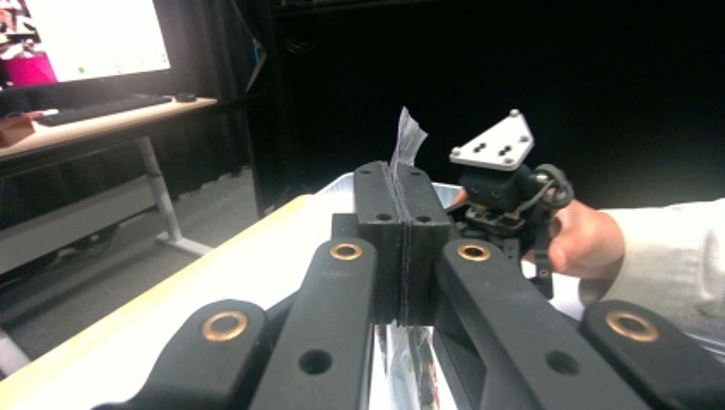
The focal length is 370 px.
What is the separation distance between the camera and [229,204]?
2.278 meters

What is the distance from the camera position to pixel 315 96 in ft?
4.342

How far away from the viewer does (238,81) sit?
94.10 inches

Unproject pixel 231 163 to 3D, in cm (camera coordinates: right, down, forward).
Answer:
(-89.3, -28.5, 255.9)

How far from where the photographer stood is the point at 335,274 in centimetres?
6.9

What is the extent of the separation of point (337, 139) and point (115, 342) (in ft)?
3.331

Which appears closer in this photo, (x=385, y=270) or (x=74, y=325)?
(x=385, y=270)

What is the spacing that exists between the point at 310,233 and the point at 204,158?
1997mm

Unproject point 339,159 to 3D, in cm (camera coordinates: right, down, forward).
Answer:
(-7.8, -16.3, 135.9)

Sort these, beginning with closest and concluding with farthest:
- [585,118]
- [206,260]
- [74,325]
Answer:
[206,260]
[585,118]
[74,325]

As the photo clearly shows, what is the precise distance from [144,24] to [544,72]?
1.597 metres

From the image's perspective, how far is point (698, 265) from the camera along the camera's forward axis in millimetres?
296

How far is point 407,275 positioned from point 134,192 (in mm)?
1841

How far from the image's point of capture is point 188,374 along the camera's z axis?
0.048 m

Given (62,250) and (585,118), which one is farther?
(62,250)

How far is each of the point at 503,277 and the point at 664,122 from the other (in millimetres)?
963

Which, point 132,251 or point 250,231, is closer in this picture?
point 250,231

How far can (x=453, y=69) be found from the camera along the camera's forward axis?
3.290 feet

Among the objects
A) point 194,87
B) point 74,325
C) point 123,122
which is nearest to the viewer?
point 123,122

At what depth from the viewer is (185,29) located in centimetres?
200.8

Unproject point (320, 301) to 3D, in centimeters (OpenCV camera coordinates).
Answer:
(-0.7, 1.6, 6.2)

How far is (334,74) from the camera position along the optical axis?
1.244 metres

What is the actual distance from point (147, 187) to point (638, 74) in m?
1.806
